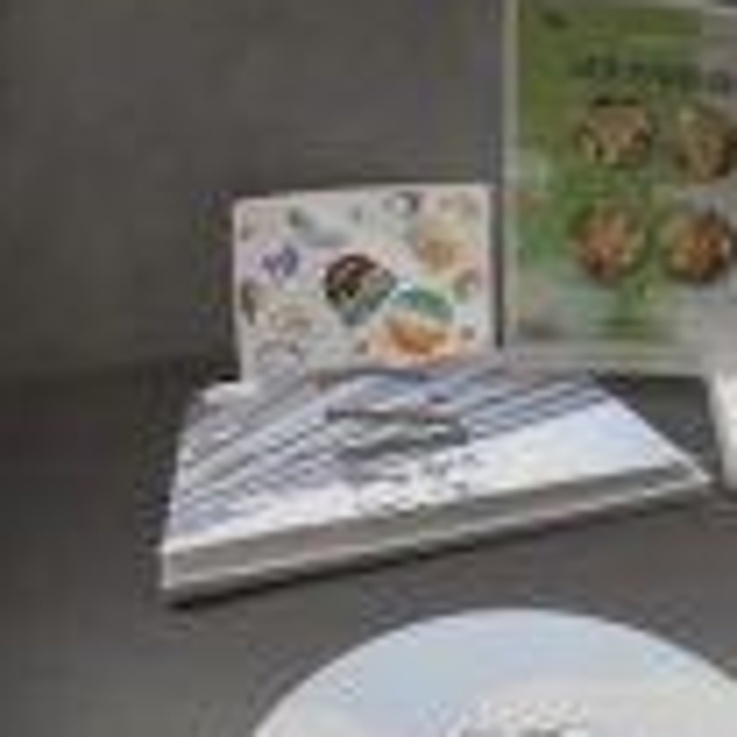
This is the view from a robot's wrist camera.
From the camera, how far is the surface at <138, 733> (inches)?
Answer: About 8.2 in from the camera.
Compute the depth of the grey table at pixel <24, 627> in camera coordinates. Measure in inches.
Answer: I'd estimate 10.7 in.
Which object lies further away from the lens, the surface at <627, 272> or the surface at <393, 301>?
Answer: The farther one is the surface at <393, 301>.
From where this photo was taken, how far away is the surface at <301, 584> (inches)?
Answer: I'd estimate 11.3 in.
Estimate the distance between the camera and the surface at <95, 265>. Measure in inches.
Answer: About 22.6 in from the camera.
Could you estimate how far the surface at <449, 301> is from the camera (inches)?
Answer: Close to 20.1 in.
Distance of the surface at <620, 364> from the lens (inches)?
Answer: That's 18.3 in.
